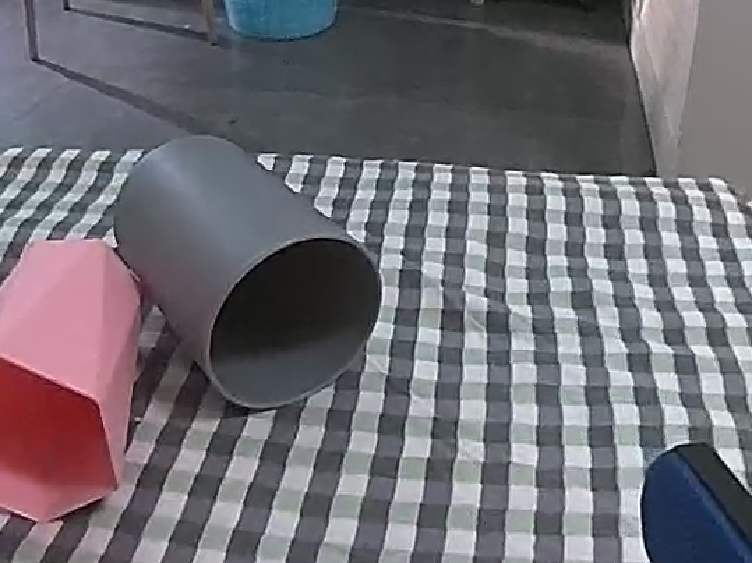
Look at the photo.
Tell me the actual length of the grey round cup at (254, 336).
A. 0.181 metres
B. 0.074 metres
C. 0.115 metres
C
Edge to edge, how wide is the grey round cup at (254, 336)?
A. 0.034 metres
B. 0.065 metres
C. 0.017 metres
B
Checking: how far is the grey round cup at (254, 336) from my camera right now?
A. 0.336 metres
B. 0.177 metres
A
